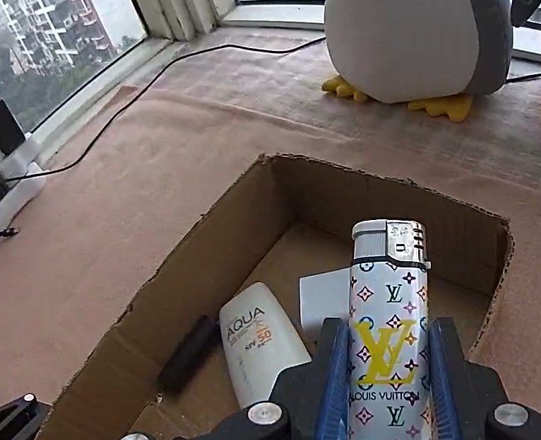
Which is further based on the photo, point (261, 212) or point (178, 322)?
point (261, 212)

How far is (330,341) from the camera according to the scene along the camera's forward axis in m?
0.107

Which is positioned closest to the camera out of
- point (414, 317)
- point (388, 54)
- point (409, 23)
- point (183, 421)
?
point (414, 317)

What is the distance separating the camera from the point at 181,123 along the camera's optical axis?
1.572 feet

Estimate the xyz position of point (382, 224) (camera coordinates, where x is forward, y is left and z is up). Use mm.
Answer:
(133, -35, -1)

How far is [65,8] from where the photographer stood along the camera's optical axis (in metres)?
0.562

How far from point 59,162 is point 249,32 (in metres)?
0.324

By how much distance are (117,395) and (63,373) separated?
4.07 inches

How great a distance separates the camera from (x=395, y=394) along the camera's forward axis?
0.106 m

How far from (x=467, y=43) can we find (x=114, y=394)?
35.2 cm

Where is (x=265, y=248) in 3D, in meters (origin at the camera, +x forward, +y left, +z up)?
(0.302, 0.004, -0.020)

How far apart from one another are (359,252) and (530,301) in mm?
152

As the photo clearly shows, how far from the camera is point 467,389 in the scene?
81 mm

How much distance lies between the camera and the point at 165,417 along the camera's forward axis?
0.825 feet

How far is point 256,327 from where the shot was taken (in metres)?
0.234

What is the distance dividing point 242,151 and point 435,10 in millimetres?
210

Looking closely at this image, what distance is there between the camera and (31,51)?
55.3cm

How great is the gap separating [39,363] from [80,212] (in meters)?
0.172

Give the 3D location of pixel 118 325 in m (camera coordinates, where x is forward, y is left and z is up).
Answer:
(0.235, 0.090, -0.058)

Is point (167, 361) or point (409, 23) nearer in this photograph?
point (167, 361)

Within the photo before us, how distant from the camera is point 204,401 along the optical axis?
25.1cm

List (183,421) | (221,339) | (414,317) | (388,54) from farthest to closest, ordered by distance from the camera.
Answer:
(388,54)
(221,339)
(183,421)
(414,317)

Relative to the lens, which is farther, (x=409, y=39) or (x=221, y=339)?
(x=409, y=39)
